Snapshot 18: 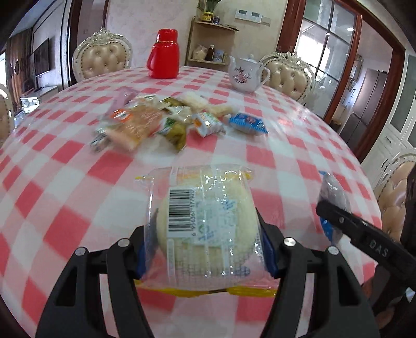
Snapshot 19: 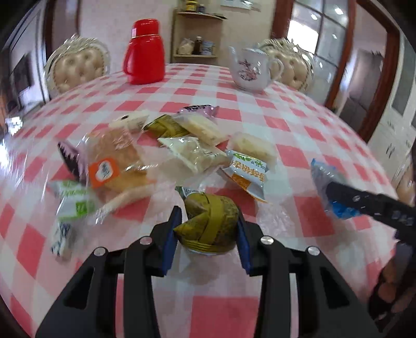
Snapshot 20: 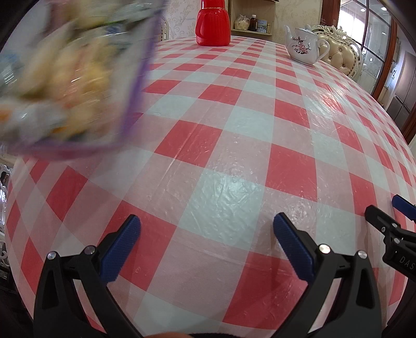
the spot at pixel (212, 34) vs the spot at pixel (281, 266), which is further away spot at pixel (212, 34)
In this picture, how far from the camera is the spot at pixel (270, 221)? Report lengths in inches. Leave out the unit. 4.5
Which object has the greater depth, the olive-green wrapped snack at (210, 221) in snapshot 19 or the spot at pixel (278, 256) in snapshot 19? olive-green wrapped snack at (210, 221) in snapshot 19
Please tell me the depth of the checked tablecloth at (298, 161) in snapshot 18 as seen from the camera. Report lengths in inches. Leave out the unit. 11.5
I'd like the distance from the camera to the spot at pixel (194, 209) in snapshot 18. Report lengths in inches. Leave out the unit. 3.2
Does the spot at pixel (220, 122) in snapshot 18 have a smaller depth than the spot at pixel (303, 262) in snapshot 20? No
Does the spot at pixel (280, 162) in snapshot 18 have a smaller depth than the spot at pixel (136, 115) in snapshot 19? No
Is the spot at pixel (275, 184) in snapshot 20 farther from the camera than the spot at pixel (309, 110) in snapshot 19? No
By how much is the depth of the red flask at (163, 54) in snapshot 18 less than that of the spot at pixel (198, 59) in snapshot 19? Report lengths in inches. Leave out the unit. 20.6
